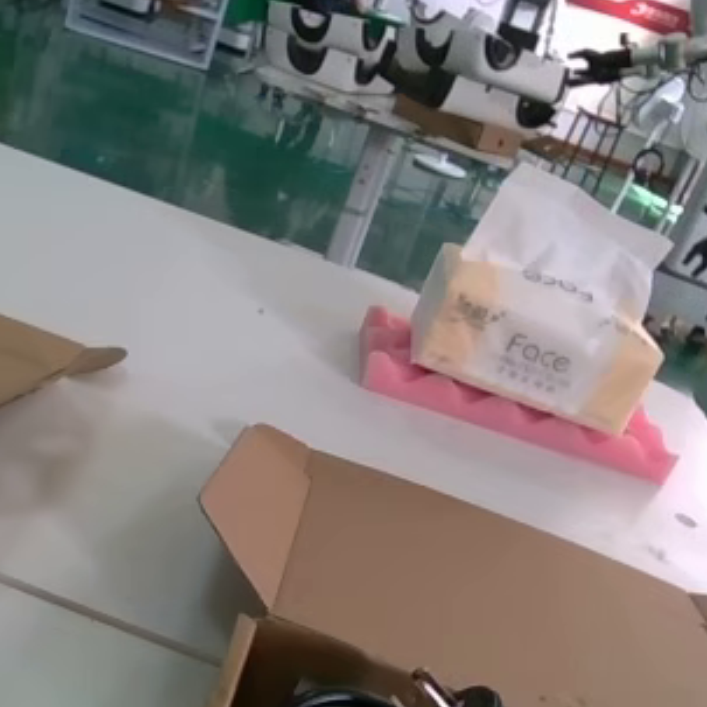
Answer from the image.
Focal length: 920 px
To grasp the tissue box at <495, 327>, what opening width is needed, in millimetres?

about 86 millimetres

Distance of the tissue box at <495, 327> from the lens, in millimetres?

about 627 millimetres

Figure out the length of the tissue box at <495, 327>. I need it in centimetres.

about 16.9 centimetres

